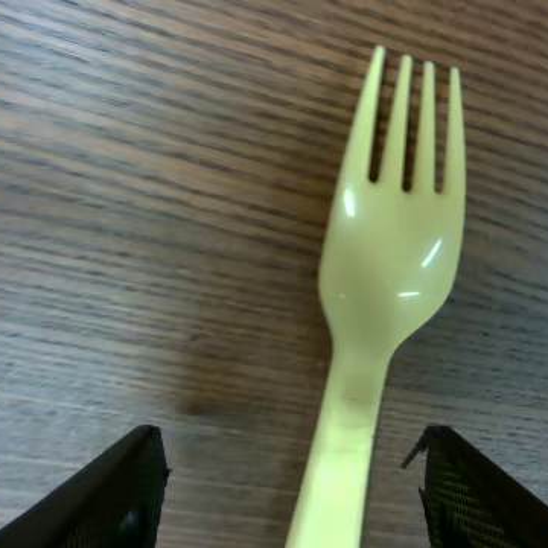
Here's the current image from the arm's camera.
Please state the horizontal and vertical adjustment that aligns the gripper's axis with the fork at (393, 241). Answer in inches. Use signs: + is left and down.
[-0.7, -1.5]
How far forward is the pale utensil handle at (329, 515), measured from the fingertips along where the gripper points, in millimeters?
9
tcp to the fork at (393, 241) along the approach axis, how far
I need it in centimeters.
1.4
